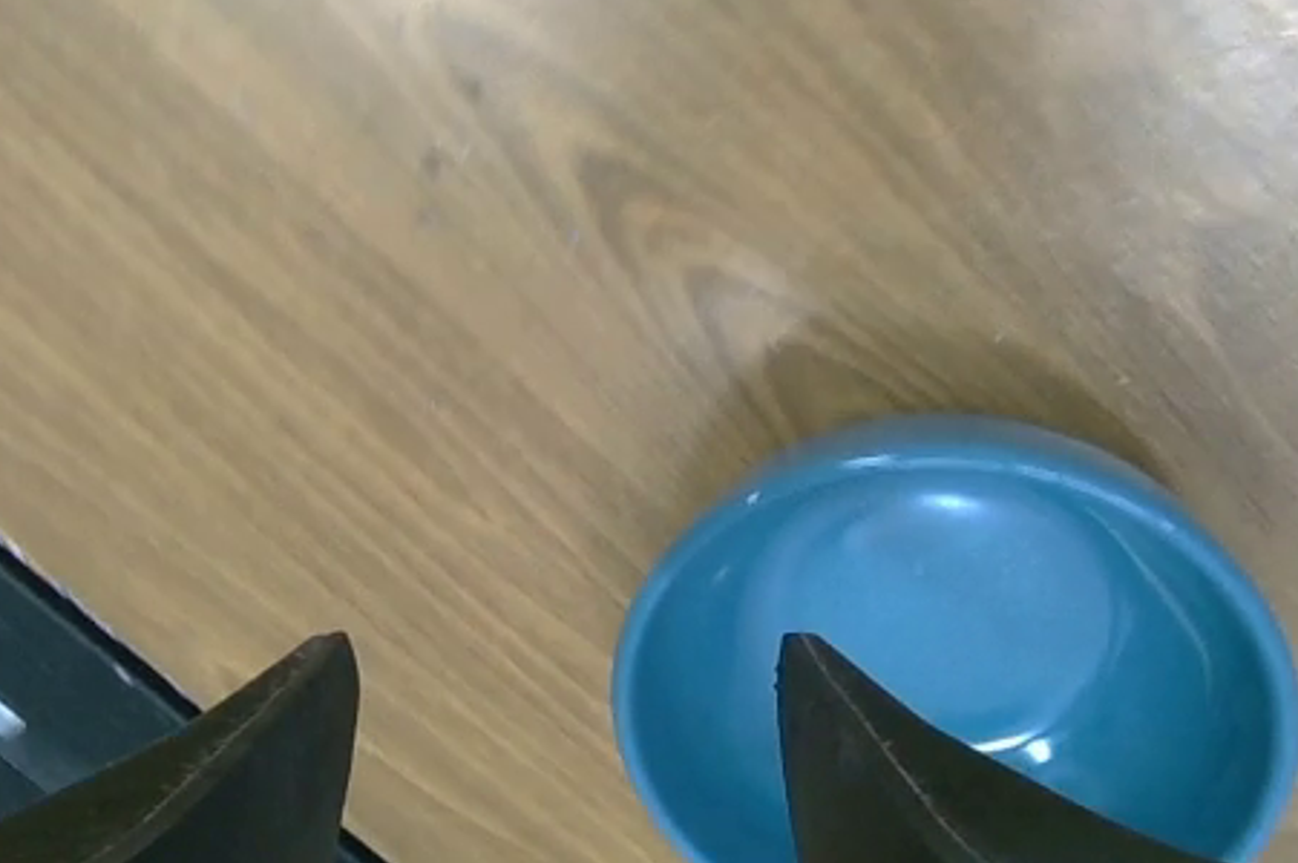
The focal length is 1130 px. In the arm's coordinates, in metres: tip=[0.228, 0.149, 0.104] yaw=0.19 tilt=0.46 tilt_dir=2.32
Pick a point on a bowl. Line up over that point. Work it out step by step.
Bowl: pixel (1000, 571)
Going straight down, the gripper lands at: (692, 402)
Error right in the image ≈ 0.064 m
Error up in the image ≈ -0.029 m
Image right, in the arm's axes = (cos(yaw), sin(yaw)) = (cos(0.19), sin(0.19)) = (0.982, 0.189)
Image up, in the arm's axes = (-sin(yaw), cos(yaw)) = (-0.189, 0.982)
Move = error right × image right + error up × image up = 0.064 × (0.982, 0.189) + (-0.029) × (-0.189, 0.982) = (0.068, -0.016) m
Goal = tip + move = (0.228, 0.149) + (0.068, -0.016) = (0.296, 0.133) m
Length of the move = √(0.068² + (-0.016)²) = 0.070 m
Lined up before the move (within 0.02 m)? 0.070 ≥ 0.02, so no
